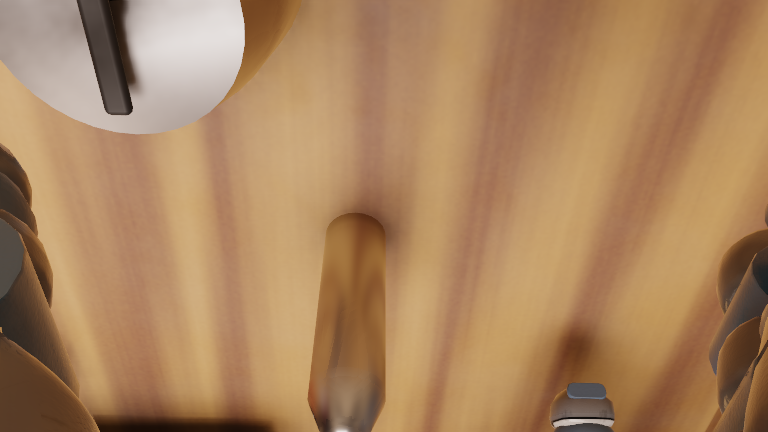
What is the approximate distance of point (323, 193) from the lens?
232 mm

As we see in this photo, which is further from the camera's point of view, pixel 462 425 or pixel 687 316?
pixel 462 425

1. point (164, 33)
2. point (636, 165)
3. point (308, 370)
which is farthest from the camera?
point (308, 370)

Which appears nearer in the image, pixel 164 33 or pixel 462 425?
pixel 164 33

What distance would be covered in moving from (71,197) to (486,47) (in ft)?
0.495

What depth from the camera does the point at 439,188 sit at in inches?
9.08

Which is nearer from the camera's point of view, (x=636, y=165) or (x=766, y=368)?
(x=766, y=368)

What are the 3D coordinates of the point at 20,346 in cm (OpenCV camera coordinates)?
(-4.2, 1.5, 7.7)

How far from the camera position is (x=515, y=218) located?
0.239 metres

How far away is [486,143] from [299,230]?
0.075m

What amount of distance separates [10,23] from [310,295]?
0.151 m

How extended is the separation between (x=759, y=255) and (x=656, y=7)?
106mm

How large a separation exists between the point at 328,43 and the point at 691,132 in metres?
0.120

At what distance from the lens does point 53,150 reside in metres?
0.222

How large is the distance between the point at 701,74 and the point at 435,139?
84mm

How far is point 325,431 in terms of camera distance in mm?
176

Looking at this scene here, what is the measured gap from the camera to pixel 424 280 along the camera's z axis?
0.846 ft

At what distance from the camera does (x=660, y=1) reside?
0.623ft

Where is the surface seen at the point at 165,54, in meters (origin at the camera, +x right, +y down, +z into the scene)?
(-0.047, -0.035, 0.143)

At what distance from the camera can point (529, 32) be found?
19.6 cm

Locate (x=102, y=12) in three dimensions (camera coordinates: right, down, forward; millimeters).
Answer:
(-55, -40, 131)

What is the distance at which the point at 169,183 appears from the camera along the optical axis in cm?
23.0

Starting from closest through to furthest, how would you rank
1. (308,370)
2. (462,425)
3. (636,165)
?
(636,165), (308,370), (462,425)
